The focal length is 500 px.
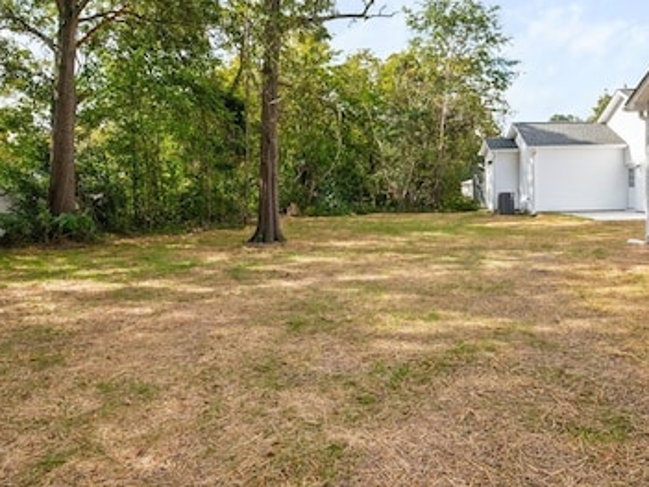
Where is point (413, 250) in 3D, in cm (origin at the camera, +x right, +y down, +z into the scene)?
(177, 11, 962)

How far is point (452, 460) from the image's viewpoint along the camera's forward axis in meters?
2.37

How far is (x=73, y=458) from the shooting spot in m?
2.67

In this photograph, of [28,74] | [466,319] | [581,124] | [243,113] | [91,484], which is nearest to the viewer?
[91,484]

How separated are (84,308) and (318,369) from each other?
11.1ft

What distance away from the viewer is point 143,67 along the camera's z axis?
1290cm

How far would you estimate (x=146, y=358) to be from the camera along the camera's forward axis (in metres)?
4.11

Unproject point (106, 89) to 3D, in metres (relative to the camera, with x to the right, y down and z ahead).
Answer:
(-5.37, -3.93, 13.07)

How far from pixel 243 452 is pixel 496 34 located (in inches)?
935

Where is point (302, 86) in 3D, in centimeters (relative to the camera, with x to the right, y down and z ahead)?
(-51, -412, 1281)

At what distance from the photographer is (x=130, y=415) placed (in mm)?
3105

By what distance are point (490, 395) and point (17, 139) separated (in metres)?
13.8

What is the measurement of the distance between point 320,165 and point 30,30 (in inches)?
438

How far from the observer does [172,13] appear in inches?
433

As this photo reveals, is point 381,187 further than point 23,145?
Yes

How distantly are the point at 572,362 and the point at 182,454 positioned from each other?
260cm

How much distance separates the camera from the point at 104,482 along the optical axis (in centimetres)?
243

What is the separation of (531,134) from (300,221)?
9596 mm

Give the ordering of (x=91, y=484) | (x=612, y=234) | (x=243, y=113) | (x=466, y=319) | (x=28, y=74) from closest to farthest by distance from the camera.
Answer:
1. (x=91, y=484)
2. (x=466, y=319)
3. (x=612, y=234)
4. (x=28, y=74)
5. (x=243, y=113)

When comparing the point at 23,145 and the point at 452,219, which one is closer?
the point at 23,145

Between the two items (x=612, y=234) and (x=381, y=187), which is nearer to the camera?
(x=612, y=234)

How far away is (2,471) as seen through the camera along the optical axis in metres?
2.61

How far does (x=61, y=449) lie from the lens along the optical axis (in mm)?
2769
